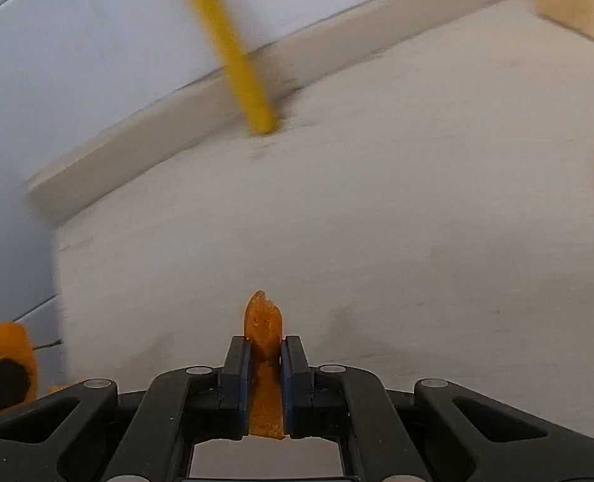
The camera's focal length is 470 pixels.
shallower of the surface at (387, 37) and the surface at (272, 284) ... surface at (272, 284)
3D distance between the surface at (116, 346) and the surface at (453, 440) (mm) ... 223
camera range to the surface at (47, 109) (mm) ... 303
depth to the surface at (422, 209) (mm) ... 252
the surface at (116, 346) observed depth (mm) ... 249
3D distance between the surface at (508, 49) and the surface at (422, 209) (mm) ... 189
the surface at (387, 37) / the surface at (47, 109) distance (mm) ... 280
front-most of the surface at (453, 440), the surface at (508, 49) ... surface at (453, 440)
